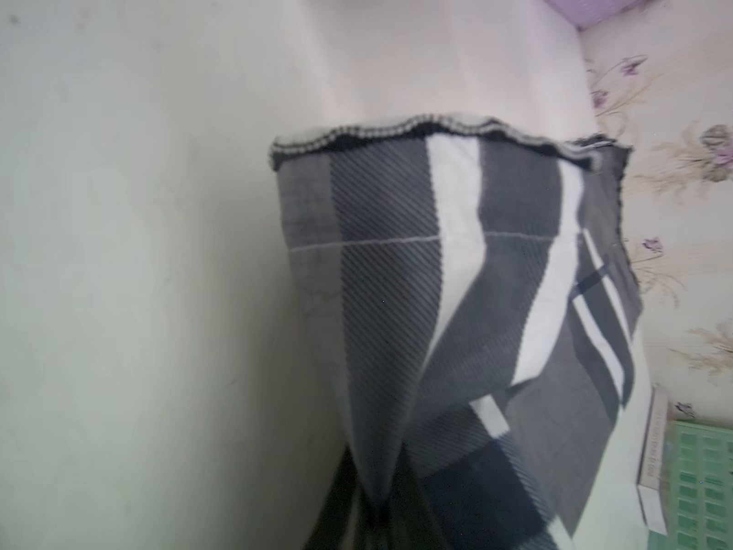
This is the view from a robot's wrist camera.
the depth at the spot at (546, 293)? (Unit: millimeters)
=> Around 85 mm.
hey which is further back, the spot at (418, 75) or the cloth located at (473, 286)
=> The spot at (418, 75).
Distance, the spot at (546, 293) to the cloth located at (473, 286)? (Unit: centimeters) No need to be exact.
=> Around 3 cm.
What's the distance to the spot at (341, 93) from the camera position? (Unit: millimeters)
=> Around 112 mm.
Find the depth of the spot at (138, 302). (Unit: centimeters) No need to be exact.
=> Around 7 cm.
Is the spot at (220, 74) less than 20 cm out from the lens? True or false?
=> True.
